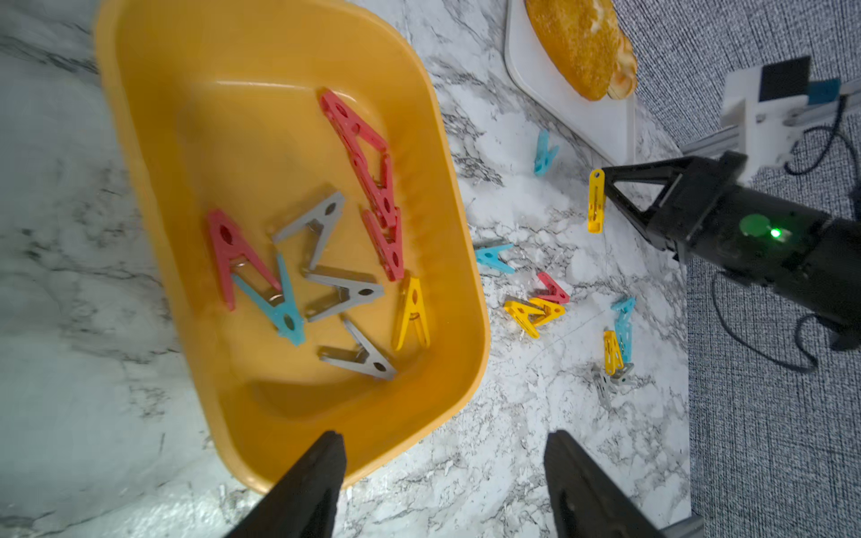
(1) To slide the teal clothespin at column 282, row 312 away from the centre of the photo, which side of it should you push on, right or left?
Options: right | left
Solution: right
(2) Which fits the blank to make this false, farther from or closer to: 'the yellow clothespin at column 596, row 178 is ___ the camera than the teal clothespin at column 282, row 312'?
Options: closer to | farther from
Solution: closer to
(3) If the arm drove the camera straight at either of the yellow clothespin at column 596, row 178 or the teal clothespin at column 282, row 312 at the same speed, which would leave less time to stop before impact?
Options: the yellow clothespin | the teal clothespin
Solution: the teal clothespin
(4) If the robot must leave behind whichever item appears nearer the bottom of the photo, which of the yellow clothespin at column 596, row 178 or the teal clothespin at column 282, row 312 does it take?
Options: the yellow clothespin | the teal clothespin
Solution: the yellow clothespin
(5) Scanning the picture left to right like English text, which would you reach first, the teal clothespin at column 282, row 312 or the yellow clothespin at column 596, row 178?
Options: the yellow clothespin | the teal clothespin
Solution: the teal clothespin
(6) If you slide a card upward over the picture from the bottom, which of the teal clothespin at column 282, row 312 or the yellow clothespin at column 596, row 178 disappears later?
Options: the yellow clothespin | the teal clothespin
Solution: the yellow clothespin
